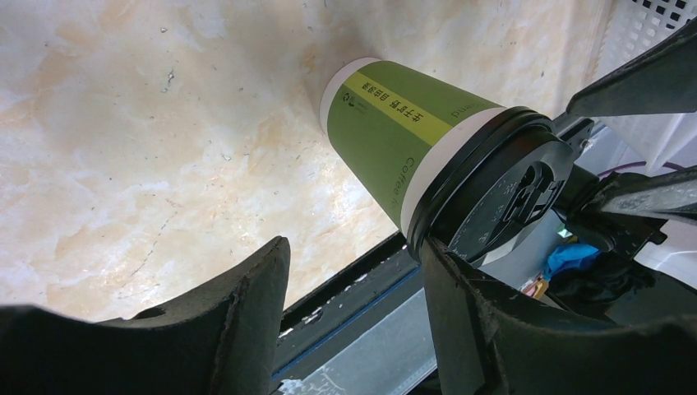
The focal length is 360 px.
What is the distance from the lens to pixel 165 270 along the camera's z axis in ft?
0.731

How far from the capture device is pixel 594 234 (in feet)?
1.307

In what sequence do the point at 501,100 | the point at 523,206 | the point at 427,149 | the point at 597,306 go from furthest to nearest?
1. the point at 597,306
2. the point at 501,100
3. the point at 523,206
4. the point at 427,149

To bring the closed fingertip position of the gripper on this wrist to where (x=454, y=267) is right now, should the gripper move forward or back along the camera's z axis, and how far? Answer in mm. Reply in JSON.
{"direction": "back", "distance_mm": 44}

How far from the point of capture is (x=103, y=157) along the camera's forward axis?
0.537ft

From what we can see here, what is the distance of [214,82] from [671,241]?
43.5cm

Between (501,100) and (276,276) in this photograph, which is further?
(501,100)

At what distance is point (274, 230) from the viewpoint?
259mm

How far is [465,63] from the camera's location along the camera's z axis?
0.896ft

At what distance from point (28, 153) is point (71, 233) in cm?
4.7

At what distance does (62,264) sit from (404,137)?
185 millimetres

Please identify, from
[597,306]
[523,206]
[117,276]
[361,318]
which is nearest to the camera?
[523,206]

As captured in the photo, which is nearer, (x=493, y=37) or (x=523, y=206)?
(x=523, y=206)

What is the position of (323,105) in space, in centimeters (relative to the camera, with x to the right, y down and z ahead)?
(-1.9, -5.5, 21.3)

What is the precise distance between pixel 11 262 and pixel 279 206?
139 mm

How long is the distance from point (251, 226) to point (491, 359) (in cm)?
19.9

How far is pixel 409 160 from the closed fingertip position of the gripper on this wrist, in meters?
0.042

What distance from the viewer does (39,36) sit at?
0.420 feet

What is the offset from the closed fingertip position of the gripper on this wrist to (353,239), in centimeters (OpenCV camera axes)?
(-0.1, 1.9, 17.6)

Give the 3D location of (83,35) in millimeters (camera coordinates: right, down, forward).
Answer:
(-104, -62, 134)

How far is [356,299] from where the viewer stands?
1.301ft

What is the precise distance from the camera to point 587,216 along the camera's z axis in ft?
1.339

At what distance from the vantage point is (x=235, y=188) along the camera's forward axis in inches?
8.53

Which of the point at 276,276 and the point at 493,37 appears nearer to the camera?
the point at 276,276

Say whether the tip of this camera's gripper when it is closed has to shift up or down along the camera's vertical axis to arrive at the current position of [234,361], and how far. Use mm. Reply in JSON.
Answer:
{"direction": "down", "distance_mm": 19}

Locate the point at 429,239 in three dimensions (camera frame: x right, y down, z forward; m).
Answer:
(0.029, 0.016, 0.136)

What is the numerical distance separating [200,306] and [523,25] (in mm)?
316
